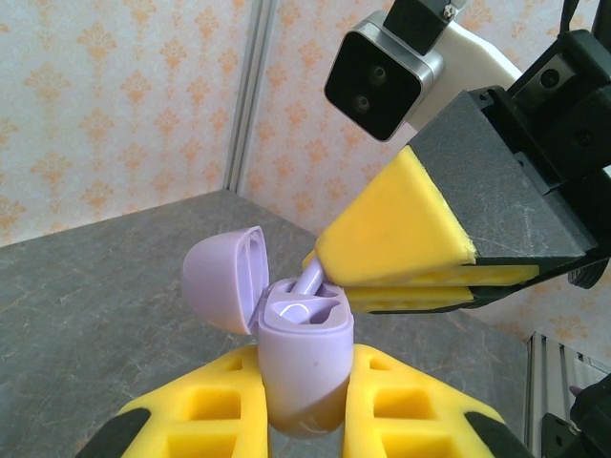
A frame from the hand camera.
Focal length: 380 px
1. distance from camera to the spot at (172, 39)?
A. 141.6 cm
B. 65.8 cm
B.
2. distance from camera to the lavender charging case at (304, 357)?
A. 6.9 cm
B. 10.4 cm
A.
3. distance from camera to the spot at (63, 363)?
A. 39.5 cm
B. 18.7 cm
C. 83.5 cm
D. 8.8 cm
A.
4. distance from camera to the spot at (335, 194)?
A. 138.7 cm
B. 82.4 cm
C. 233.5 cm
B.
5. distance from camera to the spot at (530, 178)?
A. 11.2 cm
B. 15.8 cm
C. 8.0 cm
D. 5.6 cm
A.
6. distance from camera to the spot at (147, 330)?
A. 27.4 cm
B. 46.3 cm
B.
